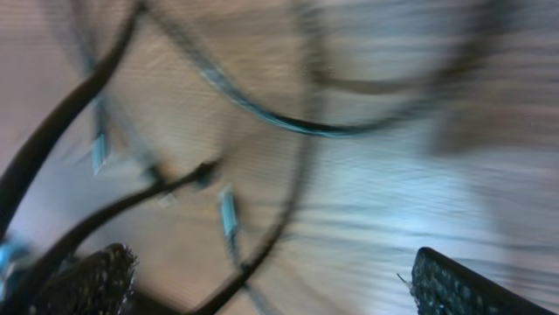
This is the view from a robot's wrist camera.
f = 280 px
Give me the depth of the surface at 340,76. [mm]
Roughly 117 millimeters from the viewpoint.
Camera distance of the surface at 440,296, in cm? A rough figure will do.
I'd say 8 centimeters.
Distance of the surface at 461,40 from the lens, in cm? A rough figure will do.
That's 9 centimeters.
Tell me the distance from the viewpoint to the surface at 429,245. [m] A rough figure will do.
The camera is 0.13 meters from the surface at 429,245.
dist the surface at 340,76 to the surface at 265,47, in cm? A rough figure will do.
roughly 4 centimeters
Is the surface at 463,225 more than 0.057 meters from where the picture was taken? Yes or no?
Yes.
